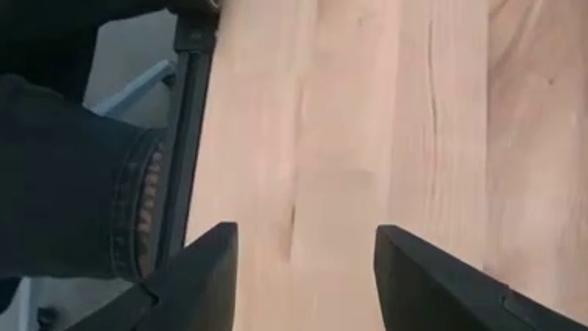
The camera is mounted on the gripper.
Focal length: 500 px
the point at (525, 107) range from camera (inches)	10
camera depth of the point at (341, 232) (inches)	10
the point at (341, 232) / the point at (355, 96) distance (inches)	3
